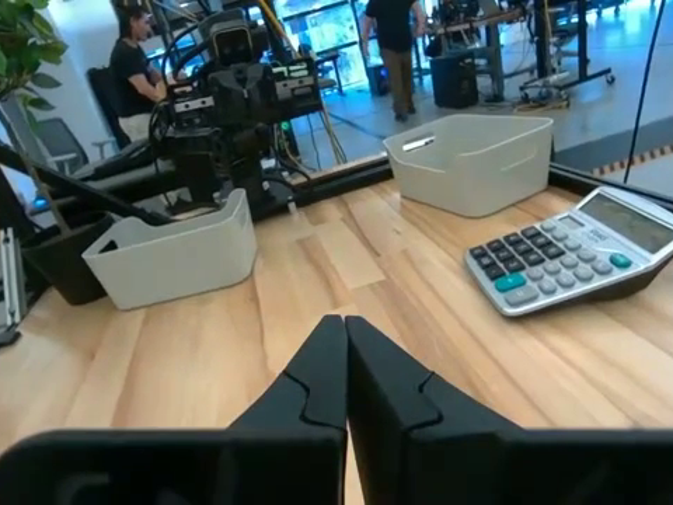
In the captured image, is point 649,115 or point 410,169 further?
point 649,115

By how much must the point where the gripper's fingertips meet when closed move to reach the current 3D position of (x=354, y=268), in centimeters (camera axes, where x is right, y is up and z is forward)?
(1.5, 0.1, 40.0)

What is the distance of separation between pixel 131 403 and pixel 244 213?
26.0 cm

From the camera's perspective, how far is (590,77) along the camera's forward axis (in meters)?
4.551

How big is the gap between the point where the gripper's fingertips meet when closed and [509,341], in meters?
0.274

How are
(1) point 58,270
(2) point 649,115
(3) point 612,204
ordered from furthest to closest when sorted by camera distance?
(2) point 649,115 > (1) point 58,270 > (3) point 612,204

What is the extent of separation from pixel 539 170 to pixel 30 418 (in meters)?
0.604

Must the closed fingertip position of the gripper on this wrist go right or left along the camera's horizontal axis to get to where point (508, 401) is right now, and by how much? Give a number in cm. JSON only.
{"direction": "right", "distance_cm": 10.7}

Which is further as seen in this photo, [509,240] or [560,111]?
[560,111]

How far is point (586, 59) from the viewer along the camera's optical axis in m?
4.780

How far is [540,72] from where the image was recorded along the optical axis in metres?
4.662

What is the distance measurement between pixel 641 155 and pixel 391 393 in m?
3.525

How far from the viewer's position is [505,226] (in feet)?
1.690

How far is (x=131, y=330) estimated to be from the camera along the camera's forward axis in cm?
50.3

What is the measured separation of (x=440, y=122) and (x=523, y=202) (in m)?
0.203

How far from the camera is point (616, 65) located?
4.971 meters

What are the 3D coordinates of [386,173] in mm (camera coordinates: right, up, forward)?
(83, 134, 776)

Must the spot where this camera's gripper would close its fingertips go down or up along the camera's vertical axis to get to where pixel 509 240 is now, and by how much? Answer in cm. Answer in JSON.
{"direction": "up", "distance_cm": 3.1}

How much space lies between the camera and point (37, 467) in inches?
1.29

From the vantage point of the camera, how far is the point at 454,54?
14.704 ft

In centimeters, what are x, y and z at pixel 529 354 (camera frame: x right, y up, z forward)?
(13.7, -7.3, 33.2)

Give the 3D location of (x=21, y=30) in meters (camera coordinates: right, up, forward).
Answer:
(-0.342, 0.242, 0.470)

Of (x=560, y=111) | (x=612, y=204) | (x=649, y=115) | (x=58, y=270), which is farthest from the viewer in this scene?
(x=560, y=111)

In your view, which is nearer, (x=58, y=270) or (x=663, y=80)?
(x=58, y=270)

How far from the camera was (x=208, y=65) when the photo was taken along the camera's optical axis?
1.860 ft

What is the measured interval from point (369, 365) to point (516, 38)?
18.276 feet
